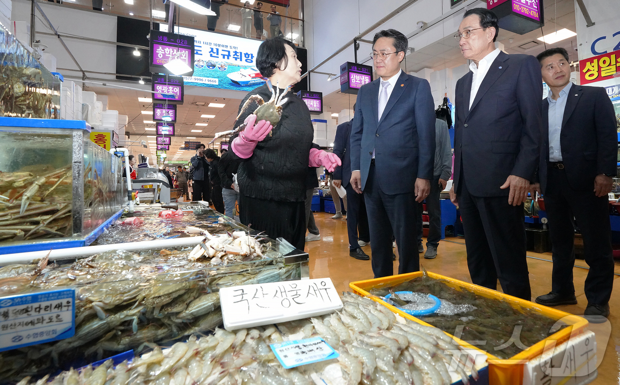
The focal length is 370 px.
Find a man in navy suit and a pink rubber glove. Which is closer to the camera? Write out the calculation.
Man in navy suit: at (494, 154), depth: about 189.8 cm
Pink rubber glove: at (250, 136), depth: about 167.6 cm
Depths: 167.6 < 189.8
Closer: pink rubber glove
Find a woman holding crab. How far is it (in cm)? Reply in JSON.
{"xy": [276, 147], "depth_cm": 181.2}
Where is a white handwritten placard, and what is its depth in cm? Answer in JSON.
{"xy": [277, 302], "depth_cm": 103.7}
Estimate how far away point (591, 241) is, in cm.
235.3
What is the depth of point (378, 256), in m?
2.247
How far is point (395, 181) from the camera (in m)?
2.087
